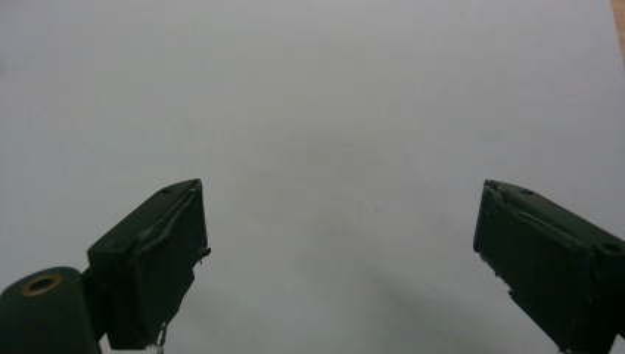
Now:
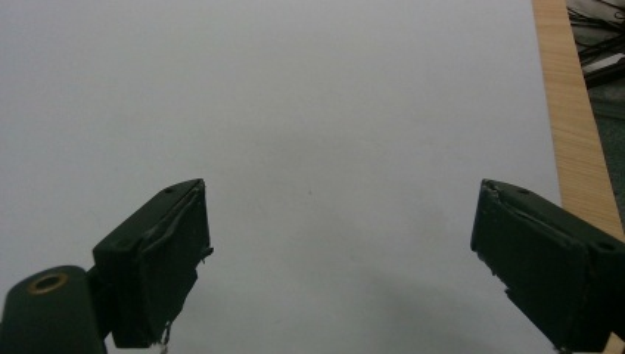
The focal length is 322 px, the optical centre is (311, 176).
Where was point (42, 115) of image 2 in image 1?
[115, 116]
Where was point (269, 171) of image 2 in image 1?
[333, 184]
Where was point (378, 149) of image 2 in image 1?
[446, 168]
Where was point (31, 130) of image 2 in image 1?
[106, 130]
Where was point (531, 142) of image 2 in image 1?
[618, 169]
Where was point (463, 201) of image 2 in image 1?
hidden
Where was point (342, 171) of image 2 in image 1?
[409, 189]
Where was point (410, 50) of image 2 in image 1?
[478, 64]
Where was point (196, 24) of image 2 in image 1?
[258, 31]
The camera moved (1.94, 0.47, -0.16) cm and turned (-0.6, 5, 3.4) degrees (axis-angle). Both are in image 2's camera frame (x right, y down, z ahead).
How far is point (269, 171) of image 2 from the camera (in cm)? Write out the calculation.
In image 1: (333, 184)
Lens distortion: small
Corrected for the turn = (333, 184) rotated by (0.6, -5, -3.4) degrees = (305, 180)
Disparity in x = 305 - 269 = 36 px
Pixels from centre = 305 - 311 = -6 px
Depth = (focal length · move right - pixels from centre · move ahead) / disparity = (322 · 1.94 - (-6) · (-0.16)) / 36 = (624.68 - 0.96) / 36 = 623.72 / 36 = 17.3 cm
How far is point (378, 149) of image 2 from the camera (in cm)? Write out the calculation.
In image 1: (446, 168)
Lens distortion: small
Corrected for the turn = (446, 168) rotated by (0.6, -5, -3.4) degrees = (413, 158)
Disparity in x = 413 - 378 = 35 px
Pixels from centre = 413 - 311 = 102 px
Depth = (focal length · move right - pixels from centre · move ahead) / disparity = (322 · 1.94 - 102 · (-0.16)) / 35 = (624.68 - (-16.32)) / 35 = 641 / 35 = 18.3 cm
